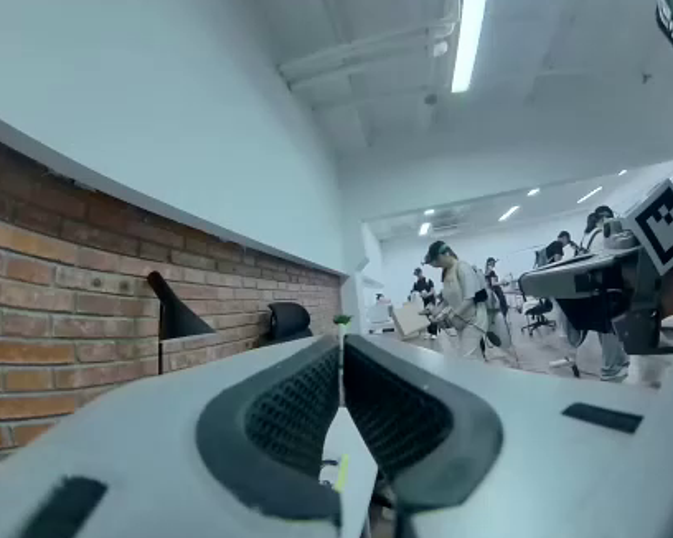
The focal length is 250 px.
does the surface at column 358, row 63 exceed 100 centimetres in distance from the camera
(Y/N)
Y
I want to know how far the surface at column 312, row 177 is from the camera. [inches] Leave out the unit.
80.6
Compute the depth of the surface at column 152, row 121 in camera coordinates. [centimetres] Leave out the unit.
53.5
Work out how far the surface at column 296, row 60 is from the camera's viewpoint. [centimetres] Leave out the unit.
140.4
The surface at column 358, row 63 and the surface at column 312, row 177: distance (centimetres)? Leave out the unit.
102.6
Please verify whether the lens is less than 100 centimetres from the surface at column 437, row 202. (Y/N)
N
